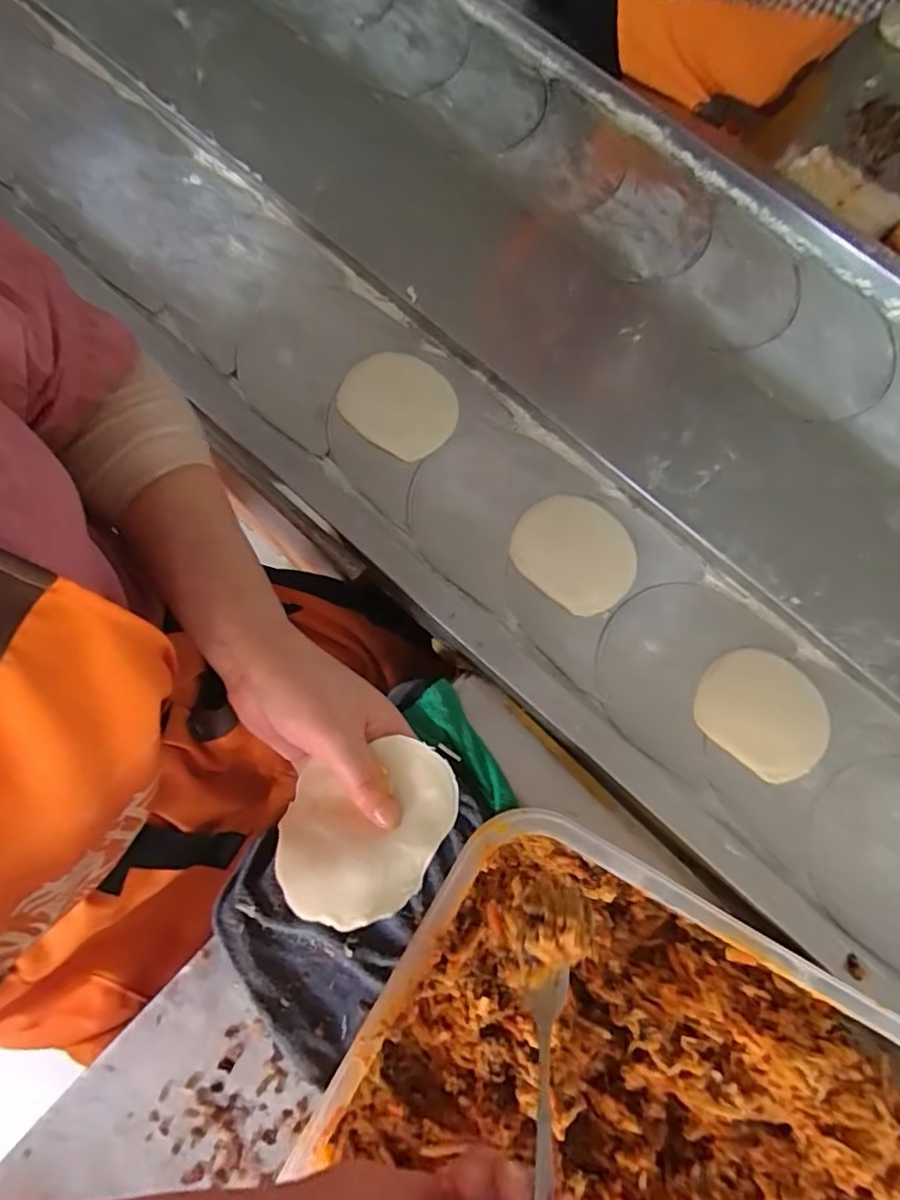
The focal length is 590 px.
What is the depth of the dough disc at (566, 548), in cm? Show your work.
Edges: (526, 511), (625, 596)
Actual size: about 10.4 cm
Apparent size = sqrt((625 - 526)^2 + (596 - 511)^2) = 130 px
Depth = focal length * actual size / apparent size = 590 * 10.4 / 130 = 47.2 cm
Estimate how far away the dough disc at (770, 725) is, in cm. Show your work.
Edges: (706, 668), (823, 756)
Actual size: about 11.1 cm
Apparent size = sqrt((823 - 706)^2 + (756 - 668)^2) = 146 px
Depth = focal length * actual size / apparent size = 590 * 11.1 / 146 = 44.9 cm
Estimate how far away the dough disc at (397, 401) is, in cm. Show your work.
Edges: (349, 370), (450, 438)
Actual size: about 10.2 cm
Apparent size = sqrt((450 - 349)^2 + (438 - 370)^2) = 122 px
Depth = focal length * actual size / apparent size = 590 * 10.2 / 122 = 49.3 cm
